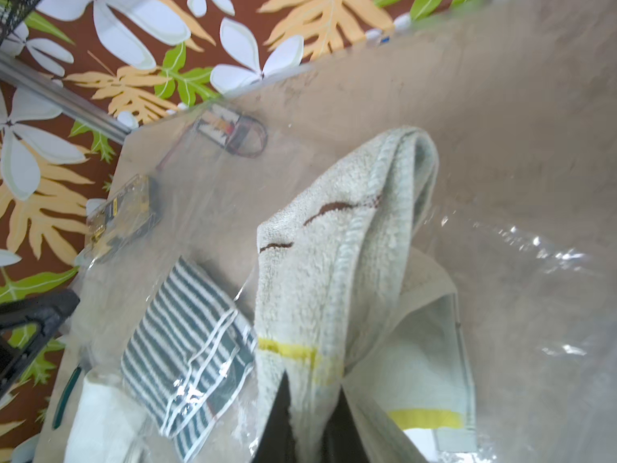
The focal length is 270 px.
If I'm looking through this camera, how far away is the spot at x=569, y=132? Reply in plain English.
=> The camera is separated from the spot at x=569, y=132 by 27.2 cm.
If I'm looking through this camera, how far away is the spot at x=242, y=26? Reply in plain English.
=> The camera is separated from the spot at x=242, y=26 by 44.4 cm.
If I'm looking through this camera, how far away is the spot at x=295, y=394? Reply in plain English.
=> The camera is separated from the spot at x=295, y=394 by 6.8 cm.
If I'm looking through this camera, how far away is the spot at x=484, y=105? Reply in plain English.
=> The camera is separated from the spot at x=484, y=105 by 31.6 cm.
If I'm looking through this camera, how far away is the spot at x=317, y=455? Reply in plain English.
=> The camera is separated from the spot at x=317, y=455 by 6.6 cm.
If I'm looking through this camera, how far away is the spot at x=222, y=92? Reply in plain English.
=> The camera is separated from the spot at x=222, y=92 by 58.9 cm.
